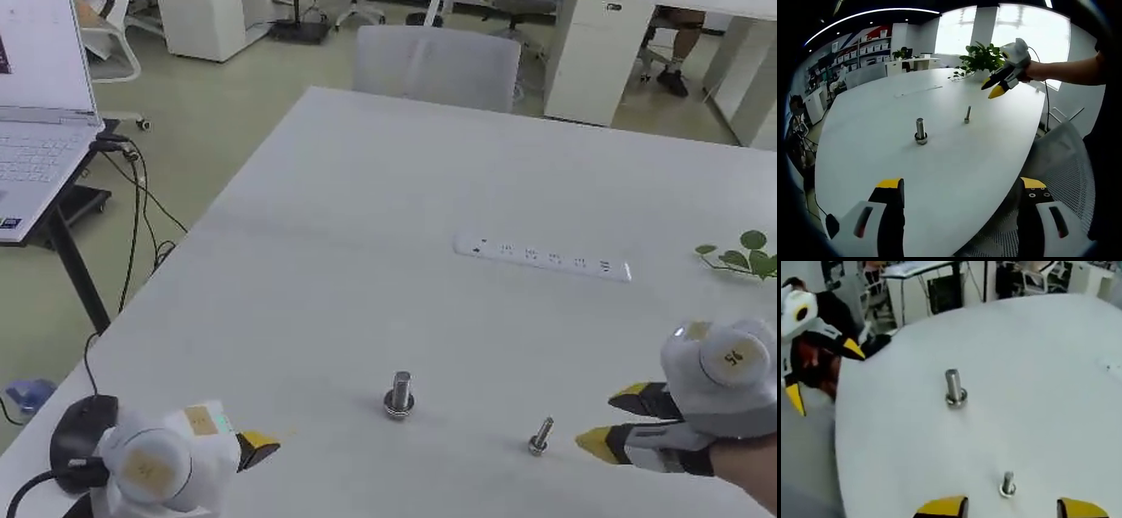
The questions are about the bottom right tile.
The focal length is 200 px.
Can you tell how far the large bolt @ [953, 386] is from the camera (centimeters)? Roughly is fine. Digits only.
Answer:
30
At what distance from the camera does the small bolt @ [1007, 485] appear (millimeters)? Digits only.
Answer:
195
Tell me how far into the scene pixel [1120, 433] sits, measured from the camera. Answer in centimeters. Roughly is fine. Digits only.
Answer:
22
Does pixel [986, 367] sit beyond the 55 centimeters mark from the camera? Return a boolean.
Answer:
false
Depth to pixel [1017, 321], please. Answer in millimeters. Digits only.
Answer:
538
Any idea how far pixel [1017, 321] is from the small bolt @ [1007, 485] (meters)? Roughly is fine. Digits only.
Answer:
0.48
